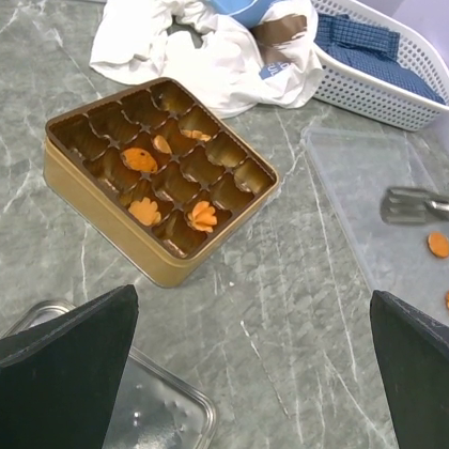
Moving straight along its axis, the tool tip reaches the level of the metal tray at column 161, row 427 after 1 inch.
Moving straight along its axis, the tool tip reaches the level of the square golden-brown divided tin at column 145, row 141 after 11 inches.
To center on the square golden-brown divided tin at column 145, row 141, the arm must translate left.
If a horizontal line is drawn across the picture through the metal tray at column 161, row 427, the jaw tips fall above it.
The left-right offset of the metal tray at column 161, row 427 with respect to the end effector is 3 inches to the left.
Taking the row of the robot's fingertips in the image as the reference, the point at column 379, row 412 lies below it.
